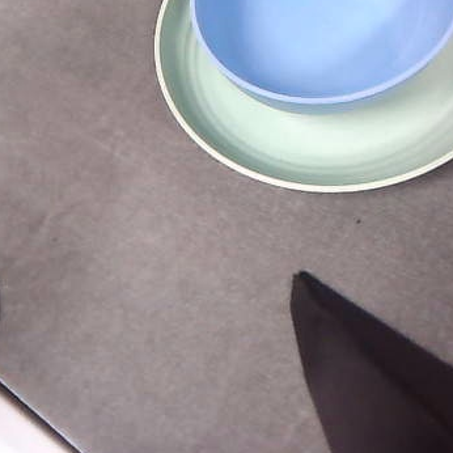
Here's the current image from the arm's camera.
Identify whether the green plate seen at column 382, row 143 is left or right of the gripper in the image. Answer: right
what's the forward distance to the green plate seen at column 382, row 143 from the fingertips along the approach axis Answer: approximately 20.1 centimeters
